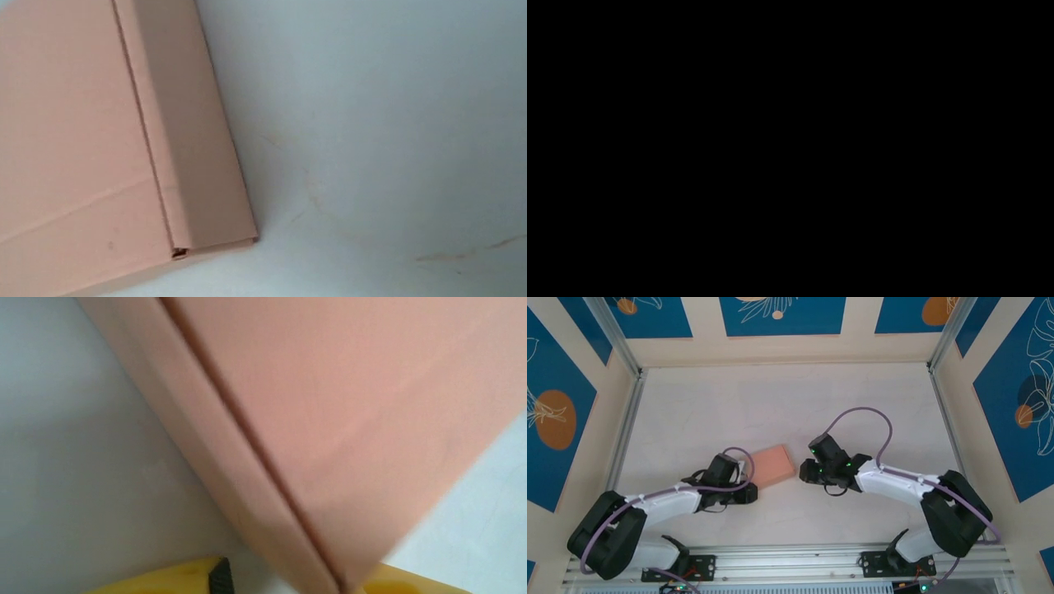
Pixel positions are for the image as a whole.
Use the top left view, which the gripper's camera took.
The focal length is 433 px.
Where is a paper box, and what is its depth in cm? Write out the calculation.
Pixel: (60, 159)
Edges: (13, 0), (92, 286)
Size in pixels = √((92 - 13)² + (286 - 0)²) = 297 px
Physical size ≈ 9.8 cm
Depth = focal length · physical size / size in pixels = 433 · 9.8 / 297 = 14.3 cm
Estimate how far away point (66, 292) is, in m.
0.135
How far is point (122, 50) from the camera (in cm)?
12.0
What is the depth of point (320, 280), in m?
0.144
